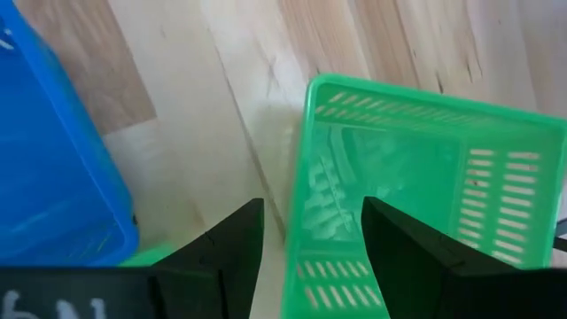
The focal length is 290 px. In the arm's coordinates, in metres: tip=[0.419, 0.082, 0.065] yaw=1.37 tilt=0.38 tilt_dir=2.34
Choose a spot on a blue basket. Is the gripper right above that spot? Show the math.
Blue basket: pixel (67, 227)
Where the gripper would land: (276, 185)
Error right in the picture ≈ -0.113 m
Error up in the picture ≈ -0.019 m
Picture right, in the arm's axes = (cos(yaw), sin(yaw)) = (cos(1.37), sin(1.37)) = (0.199, 0.980)
Picture up, in the arm's axes = (-sin(yaw), cos(yaw)) = (-0.980, 0.199)
Move = error right × picture right + error up × picture up = -0.113 × (0.199, 0.980) + (-0.019) × (-0.980, 0.199) = (-0.004, -0.115) m
Goal = tip + move = (0.419, 0.082) + (-0.004, -0.115) = (0.415, -0.033) m
Distance to move = √((-0.004)² + (-0.115)²) = 0.115 m
Lined up (within 0.02 m)? 0.115 ≥ 0.02, so no
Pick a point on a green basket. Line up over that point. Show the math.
Green basket: pixel (457, 159)
Where the gripper would land: (276, 185)
Error right in the picture ≈ 0.134 m
Error up in the picture ≈ 0.016 m
Picture right, in the arm's axes = (cos(yaw), sin(yaw)) = (cos(1.37), sin(1.37)) = (0.199, 0.980)
Picture up, in the arm's axes = (-sin(yaw), cos(yaw)) = (-0.980, 0.199)
Move = error right × picture right + error up × picture up = 0.134 × (0.199, 0.980) + 0.016 × (-0.980, 0.199) = (0.011, 0.135) m
Goal = tip + move = (0.419, 0.082) + (0.011, 0.135) = (0.430, 0.217) m
Distance to move = √(0.011² + 0.135²) = 0.135 m
Lined up to begin with (within 0.02 m)? 0.135 ≥ 0.02, so no
